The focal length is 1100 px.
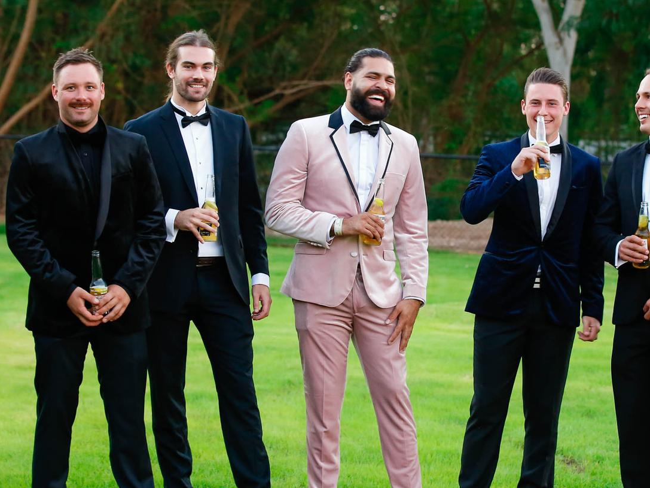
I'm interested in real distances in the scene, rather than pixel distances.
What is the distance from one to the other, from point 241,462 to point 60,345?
3.26 feet

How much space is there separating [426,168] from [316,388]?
1750 cm

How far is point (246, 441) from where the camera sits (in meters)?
5.03

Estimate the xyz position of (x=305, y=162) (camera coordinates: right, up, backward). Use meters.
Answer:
(-0.09, 0.37, -5.02)

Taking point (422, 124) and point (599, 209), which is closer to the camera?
point (599, 209)

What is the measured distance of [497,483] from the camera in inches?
234

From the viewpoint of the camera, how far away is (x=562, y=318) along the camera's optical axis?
16.7ft

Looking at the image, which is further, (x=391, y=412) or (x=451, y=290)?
(x=451, y=290)

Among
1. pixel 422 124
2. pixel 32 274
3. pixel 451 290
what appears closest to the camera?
pixel 32 274

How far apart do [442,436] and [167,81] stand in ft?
59.6

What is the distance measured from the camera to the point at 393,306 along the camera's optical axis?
5026 millimetres

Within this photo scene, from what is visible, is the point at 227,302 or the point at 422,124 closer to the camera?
the point at 227,302

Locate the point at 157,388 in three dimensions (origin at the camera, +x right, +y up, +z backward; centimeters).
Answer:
(-77, -67, -514)

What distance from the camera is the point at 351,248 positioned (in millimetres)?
4965

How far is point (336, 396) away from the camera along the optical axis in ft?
16.3

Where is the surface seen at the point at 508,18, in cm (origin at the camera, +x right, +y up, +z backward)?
(452, 555, -2696)

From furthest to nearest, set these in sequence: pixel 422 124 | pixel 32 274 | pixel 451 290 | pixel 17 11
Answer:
pixel 422 124 → pixel 17 11 → pixel 451 290 → pixel 32 274

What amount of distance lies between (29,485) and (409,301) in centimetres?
232

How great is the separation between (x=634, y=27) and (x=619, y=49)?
2.96 metres

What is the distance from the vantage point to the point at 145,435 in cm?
483

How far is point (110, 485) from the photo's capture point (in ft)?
19.1

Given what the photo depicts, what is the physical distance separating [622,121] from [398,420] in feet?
75.7

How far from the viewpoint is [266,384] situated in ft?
28.2
